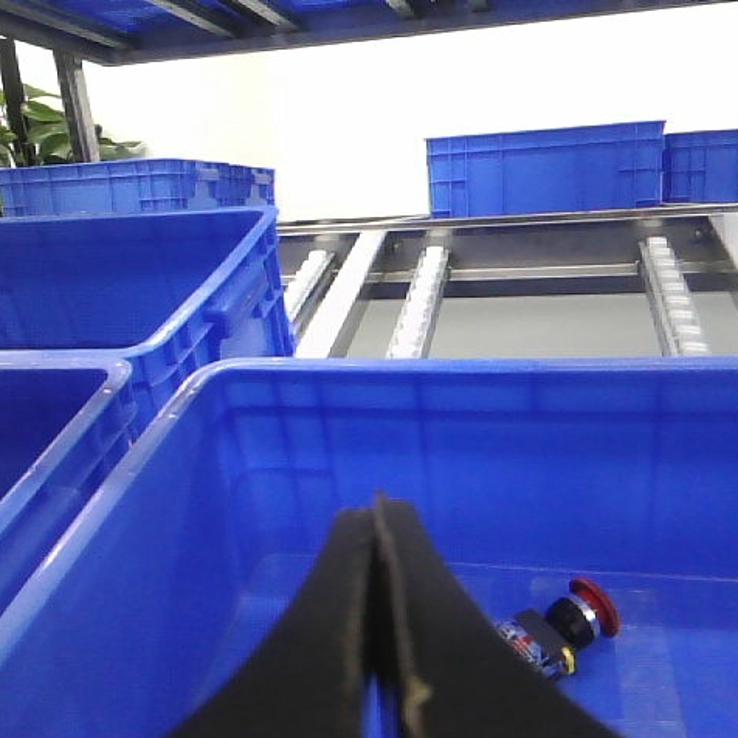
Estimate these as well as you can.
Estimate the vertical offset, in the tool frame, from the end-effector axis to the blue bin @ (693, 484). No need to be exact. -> 17cm down
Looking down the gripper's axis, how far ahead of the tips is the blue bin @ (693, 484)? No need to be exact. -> 31cm
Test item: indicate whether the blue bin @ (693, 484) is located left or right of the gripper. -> right
